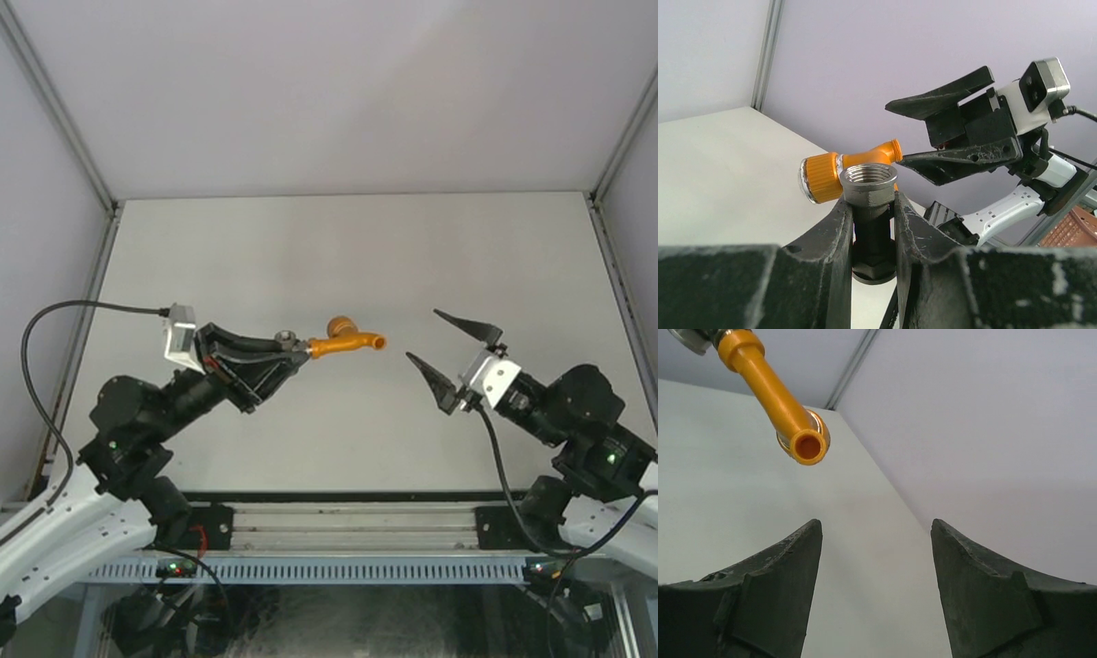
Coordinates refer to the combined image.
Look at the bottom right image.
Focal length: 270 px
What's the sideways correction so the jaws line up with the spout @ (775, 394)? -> 5.9 cm to the left, roughly.
